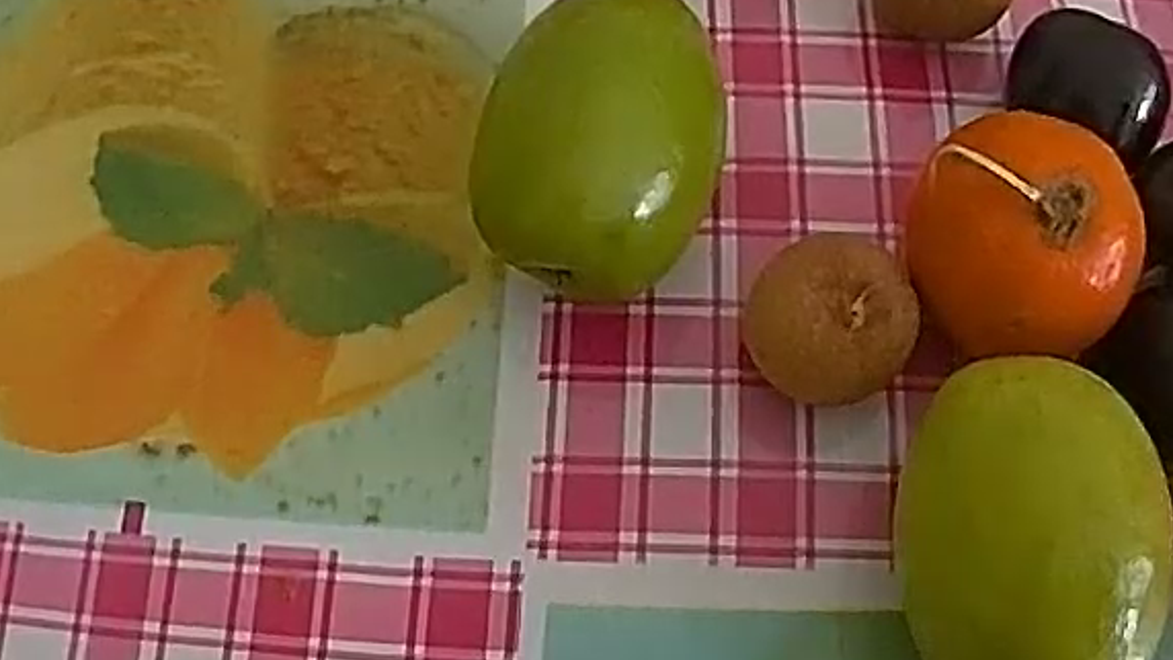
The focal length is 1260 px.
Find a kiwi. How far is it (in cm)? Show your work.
Position in the image: (827, 314)
Opposite edges: (743, 319), (919, 319)
Span in pixels = 919 - 743 = 176 px
True span ≈ 2.5 cm
Depth = focal length × true span / span in pixels = 1260 × 2.5 / 176 = 17.9 cm
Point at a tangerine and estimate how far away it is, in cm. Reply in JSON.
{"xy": [1020, 240], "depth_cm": 16.0}
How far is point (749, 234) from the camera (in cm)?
19.9
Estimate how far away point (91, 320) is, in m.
0.208
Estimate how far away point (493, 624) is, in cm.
17.9
